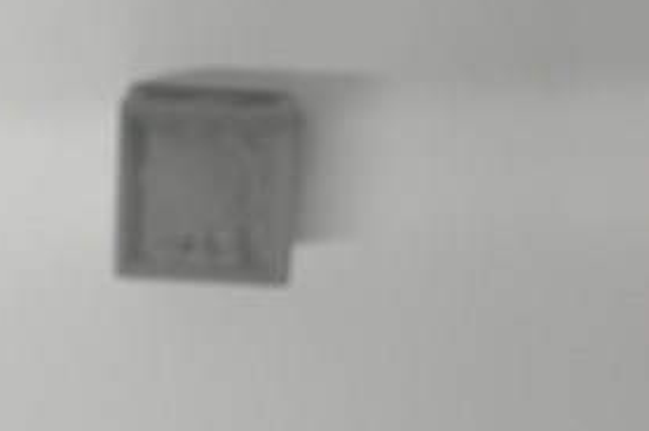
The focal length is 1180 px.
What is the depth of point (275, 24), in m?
0.393
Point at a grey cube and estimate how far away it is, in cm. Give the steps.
Location: (207, 151)
Endpoints: (121, 177), (296, 187)
Apparent size = √((296 − 121)² + (187 − 177)²) = 175 px
Real size ≈ 5.3 cm
Distance = focal length × real size / apparent size = 1180 × 5.3 / 175 = 35.7 cm
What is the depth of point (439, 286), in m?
0.418
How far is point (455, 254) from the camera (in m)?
0.415
